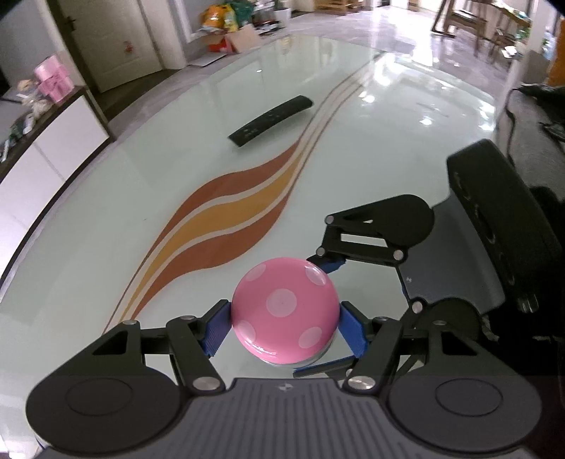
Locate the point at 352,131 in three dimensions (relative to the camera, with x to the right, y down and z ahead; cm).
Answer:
(11.2, -18.6, 40.6)

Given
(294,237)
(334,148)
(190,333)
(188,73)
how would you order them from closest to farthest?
(190,333), (294,237), (334,148), (188,73)

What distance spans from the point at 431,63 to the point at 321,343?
102.39 inches

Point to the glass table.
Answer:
[177, 148]

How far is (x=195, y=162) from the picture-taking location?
0.40 metres

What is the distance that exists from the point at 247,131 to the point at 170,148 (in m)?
0.15

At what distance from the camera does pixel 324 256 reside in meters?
0.21

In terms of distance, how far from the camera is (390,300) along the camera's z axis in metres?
0.27

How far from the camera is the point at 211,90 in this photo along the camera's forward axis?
1.719 feet

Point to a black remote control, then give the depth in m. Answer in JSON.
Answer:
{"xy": [270, 121], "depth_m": 0.408}

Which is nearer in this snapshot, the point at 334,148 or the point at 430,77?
the point at 334,148

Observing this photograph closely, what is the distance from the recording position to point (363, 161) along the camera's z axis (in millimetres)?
370

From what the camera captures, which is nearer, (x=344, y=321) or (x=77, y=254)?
(x=344, y=321)

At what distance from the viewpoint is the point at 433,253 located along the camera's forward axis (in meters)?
0.16

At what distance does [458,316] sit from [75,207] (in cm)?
59.2

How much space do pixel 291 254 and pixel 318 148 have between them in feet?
0.61

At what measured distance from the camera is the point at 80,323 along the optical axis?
0.939ft

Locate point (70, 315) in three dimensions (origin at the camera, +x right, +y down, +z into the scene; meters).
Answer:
(-0.327, 0.110, 0.293)

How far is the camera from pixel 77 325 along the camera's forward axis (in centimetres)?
28.6
